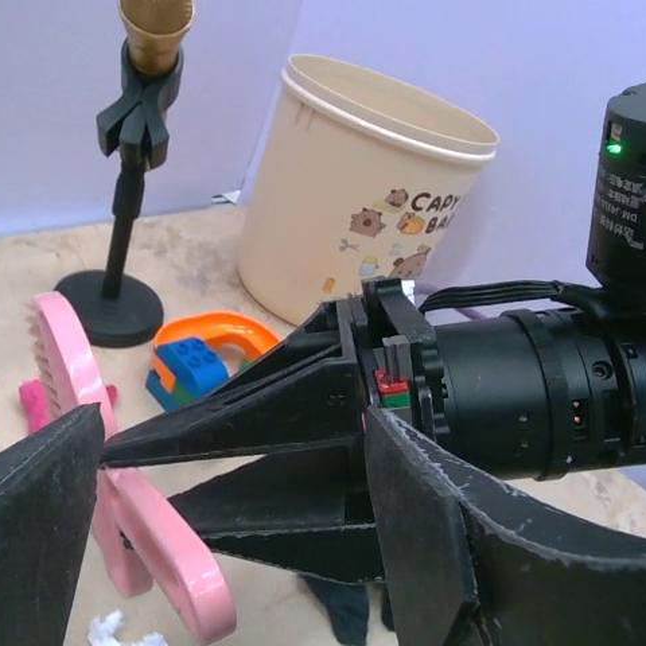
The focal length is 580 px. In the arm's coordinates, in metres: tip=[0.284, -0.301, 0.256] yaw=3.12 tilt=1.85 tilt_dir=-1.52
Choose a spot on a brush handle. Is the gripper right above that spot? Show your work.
Brush handle: pixel (148, 518)
Going straight down, the gripper lands at: (194, 532)
Gap right in the image ≈ -0.016 m
Gap up in the image ≈ -0.012 m (measured in the arm's xy plane; from this camera angle, the point appears above the landing spot)
Image right, in the arm's axes = (cos(yaw), sin(yaw)) = (cos(3.12), sin(3.12)) = (-1.000, 0.022)
Image up, in the arm's axes = (-sin(yaw), cos(yaw)) = (-0.022, -1.000)
Move = gap right * image right + gap up * image up = -0.016 * (-1.000, 0.022) + (-0.012) * (-0.022, -1.000) = (0.016, 0.012) m
Goal = tip + move = (0.284, -0.301) + (0.016, 0.012) = (0.300, -0.289) m
Distance to move = sqrt(0.016^2 + 0.012^2) = 0.02000 m
Lined up (within 0.02 m)? 0.02000 >= 0.02, so no
